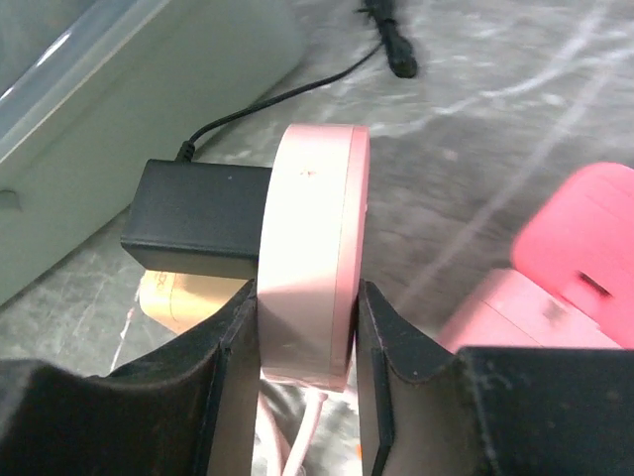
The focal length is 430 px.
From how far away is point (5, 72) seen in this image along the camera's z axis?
17.6cm

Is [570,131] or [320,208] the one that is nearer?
[320,208]

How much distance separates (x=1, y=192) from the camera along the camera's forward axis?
208 millimetres

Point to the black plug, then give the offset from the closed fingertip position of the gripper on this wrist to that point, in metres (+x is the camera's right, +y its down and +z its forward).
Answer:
(194, 219), offset (-0.039, -0.024, -0.007)

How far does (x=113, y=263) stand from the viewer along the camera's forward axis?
30.2cm

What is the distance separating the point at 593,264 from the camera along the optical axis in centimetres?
15.6

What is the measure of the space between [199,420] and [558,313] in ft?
0.416

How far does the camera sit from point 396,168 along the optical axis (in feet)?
0.761

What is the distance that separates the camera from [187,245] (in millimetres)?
139

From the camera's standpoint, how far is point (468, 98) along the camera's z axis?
0.221m

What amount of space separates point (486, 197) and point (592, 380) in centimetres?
19.5

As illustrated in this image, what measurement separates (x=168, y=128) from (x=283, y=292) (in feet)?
0.506

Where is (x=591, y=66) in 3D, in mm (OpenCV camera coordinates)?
(132, -82, 200)

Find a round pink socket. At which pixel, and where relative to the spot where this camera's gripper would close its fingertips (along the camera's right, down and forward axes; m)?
[314, 239], offset (0.000, -0.018, -0.028)

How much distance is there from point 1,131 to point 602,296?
244mm

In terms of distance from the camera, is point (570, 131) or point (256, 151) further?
point (256, 151)

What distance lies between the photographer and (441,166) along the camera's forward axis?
22.3cm

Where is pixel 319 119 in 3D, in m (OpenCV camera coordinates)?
(0.002, -0.070, 0.252)

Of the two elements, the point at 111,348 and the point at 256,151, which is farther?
the point at 111,348
